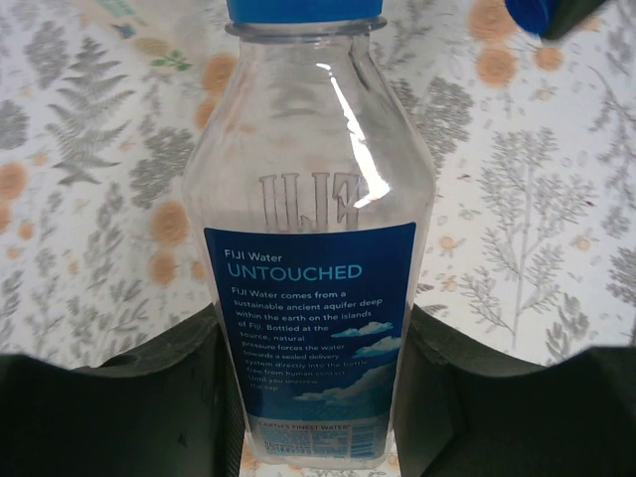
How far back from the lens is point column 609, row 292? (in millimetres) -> 279 mm
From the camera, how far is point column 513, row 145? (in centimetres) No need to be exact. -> 30 cm
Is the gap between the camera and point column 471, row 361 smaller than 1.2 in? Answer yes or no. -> No
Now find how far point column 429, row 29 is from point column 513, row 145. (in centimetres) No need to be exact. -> 12 cm
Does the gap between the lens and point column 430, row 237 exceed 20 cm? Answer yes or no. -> Yes
